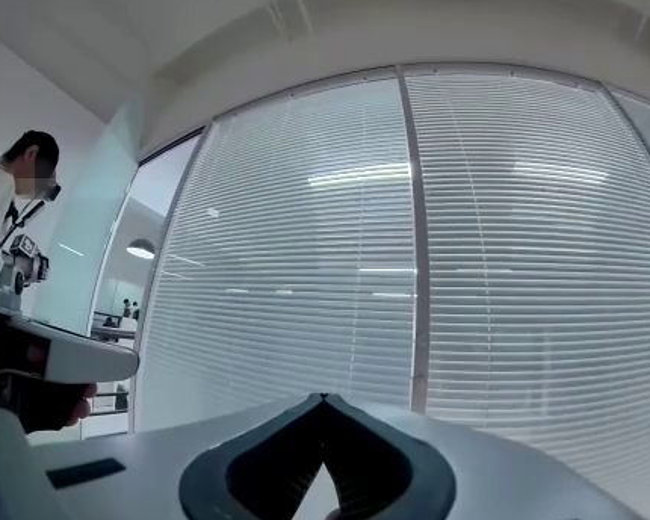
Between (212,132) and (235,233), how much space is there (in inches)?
36.24

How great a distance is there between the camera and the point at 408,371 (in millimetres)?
514

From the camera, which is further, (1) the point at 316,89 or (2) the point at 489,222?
(1) the point at 316,89

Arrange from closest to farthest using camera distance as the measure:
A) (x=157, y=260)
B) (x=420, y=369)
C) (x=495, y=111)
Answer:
1. (x=420, y=369)
2. (x=495, y=111)
3. (x=157, y=260)

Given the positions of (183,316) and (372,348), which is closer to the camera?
(372,348)

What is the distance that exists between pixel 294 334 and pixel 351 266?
0.267 m

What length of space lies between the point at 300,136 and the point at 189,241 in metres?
0.703

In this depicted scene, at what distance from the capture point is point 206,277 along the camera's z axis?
872 mm

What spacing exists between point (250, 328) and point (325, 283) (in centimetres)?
30.0

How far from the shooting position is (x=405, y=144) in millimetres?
757

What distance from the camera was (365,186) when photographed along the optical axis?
75.3 centimetres

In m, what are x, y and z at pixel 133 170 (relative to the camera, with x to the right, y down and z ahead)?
(-1.800, -0.891, 1.731)

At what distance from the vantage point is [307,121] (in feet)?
3.256

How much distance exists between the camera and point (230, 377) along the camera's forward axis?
0.678 m

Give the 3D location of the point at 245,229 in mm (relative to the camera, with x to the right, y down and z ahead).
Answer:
(-315, -126, 880)

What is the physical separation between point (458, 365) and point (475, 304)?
157mm

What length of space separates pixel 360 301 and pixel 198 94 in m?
2.158

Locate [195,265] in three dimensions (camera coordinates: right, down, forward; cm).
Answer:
(-56.5, 1.6, 91.9)

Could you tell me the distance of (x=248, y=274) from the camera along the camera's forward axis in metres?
0.797

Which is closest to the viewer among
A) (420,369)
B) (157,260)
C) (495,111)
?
(420,369)

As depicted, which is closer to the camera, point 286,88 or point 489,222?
point 489,222

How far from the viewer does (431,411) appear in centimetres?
45.2

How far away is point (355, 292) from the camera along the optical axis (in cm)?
63.9
